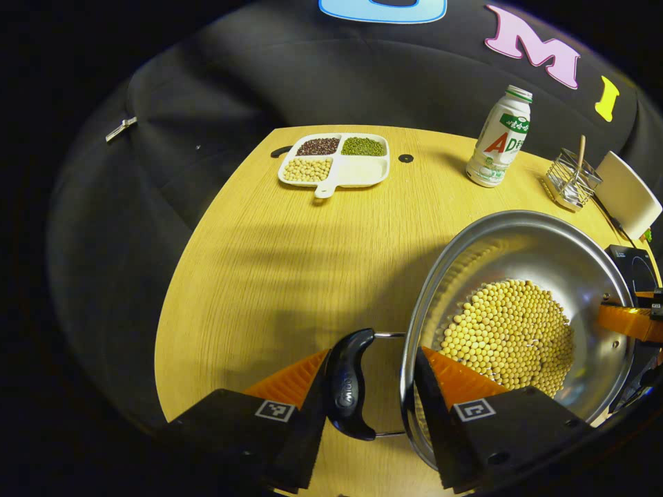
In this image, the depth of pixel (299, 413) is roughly 6.3 centimetres.
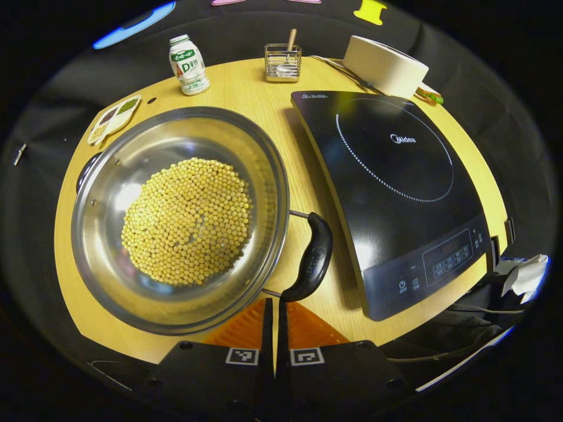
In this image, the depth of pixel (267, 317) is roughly 10.3 centimetres.
